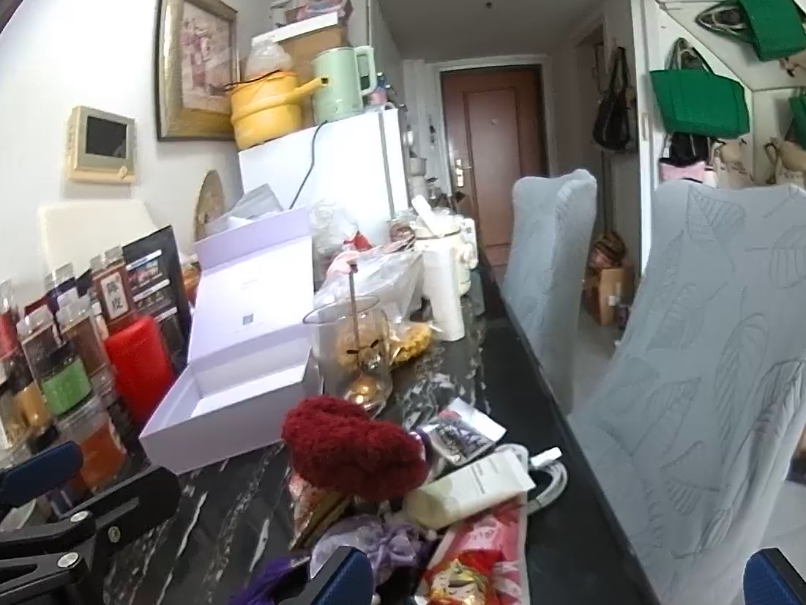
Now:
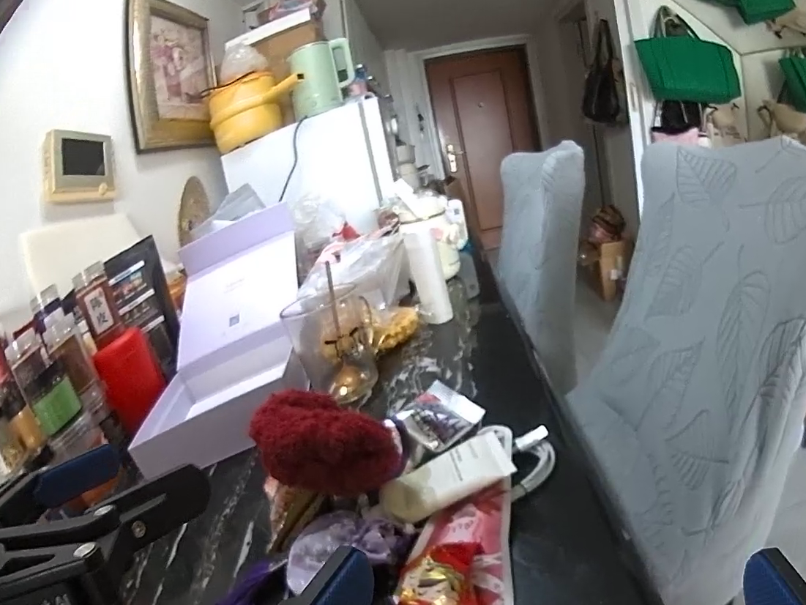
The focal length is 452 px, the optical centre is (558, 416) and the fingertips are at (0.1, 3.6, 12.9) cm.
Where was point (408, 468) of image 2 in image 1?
[430, 478]
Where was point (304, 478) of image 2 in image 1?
[339, 482]
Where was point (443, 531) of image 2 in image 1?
[464, 538]
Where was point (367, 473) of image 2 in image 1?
[399, 481]
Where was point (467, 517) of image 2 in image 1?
[487, 527]
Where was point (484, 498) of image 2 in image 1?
[503, 510]
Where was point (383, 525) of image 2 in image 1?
[409, 530]
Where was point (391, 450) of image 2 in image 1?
[419, 461]
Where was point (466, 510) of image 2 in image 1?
[486, 521]
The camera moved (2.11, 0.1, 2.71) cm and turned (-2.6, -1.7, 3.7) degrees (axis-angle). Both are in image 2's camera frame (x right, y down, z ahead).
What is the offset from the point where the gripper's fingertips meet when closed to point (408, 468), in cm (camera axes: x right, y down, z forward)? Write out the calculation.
Match in image 1: (430, 478)
Lens distortion: small
Without the rotation = (430, 478) rotated by (2.6, 1.7, -3.7) degrees = (449, 464)
Parallax in x = 449 - 408 = 41 px
Pixels from centre = 449 - 558 = -109 px
Depth = (focal length * move right - pixels from centre * move ahead) / parallax = (452 * 2.11 - (-109) * 2.71) / 41 = (953.72 - (-295.39)) / 41 = 1249.11 / 41 = 30.5 cm
Right of the camera ~ -10.6 cm
Down from the camera ~ 3.7 cm
From the fingertips = (right, down, depth) - fingertips = (-10.6, 3.7, 30.5) - (0.1, 3.6, 12.9) = (-10.7, 0.1, 17.6) cm
Would closing now pinch that exact spot? no
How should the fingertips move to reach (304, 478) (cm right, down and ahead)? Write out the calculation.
Match in image 1: (339, 482)
Lens distortion: too large to triangulate
Depth ~ 22.8 cm
Right of the camera ~ -14.5 cm
Down from the camera ~ 3.5 cm
From the fingertips = (right, down, depth) - fingertips = (-14.5, 3.5, 22.8) - (0.1, 3.6, 12.9) = (-14.6, -0.1, 9.9) cm
Would closing now pinch that exact spot? no
